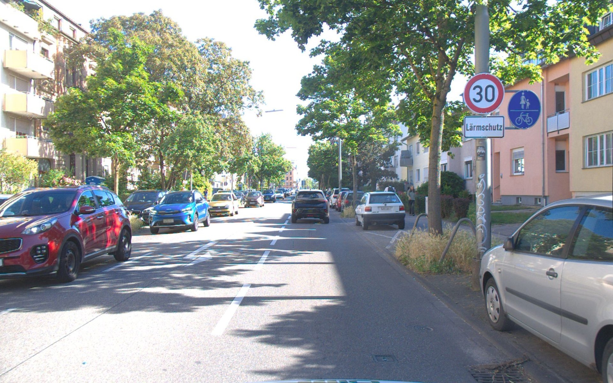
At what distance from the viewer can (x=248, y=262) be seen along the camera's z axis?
10778 mm

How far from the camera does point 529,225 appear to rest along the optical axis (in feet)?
16.8

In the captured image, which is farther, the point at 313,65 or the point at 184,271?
the point at 313,65

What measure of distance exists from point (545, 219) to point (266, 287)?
458 centimetres

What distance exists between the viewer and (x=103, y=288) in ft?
26.0

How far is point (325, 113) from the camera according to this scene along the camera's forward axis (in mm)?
27541

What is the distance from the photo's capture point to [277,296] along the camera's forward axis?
7370 mm

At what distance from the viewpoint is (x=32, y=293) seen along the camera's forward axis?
7879 mm

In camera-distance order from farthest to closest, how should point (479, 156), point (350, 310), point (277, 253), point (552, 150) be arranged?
point (479, 156), point (552, 150), point (277, 253), point (350, 310)

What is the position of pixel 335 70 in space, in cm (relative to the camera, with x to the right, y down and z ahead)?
(70, -330, 1513)

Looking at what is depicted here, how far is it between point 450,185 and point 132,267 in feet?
120

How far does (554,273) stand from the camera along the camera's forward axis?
4.41 metres

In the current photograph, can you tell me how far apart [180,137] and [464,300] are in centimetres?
2993

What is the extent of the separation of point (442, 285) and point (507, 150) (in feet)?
95.1

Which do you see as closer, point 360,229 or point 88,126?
point 88,126

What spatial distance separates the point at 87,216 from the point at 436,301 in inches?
256

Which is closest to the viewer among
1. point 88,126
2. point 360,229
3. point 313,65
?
point 313,65

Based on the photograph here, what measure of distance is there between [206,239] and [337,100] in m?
16.3

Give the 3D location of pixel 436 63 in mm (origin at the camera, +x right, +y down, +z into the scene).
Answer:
(3003, -2864, 12426)

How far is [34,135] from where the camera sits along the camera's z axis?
1444 inches

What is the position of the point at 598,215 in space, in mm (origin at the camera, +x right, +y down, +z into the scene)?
(2219, 199, 3991)

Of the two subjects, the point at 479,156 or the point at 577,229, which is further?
the point at 479,156

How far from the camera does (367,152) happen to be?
6283 centimetres
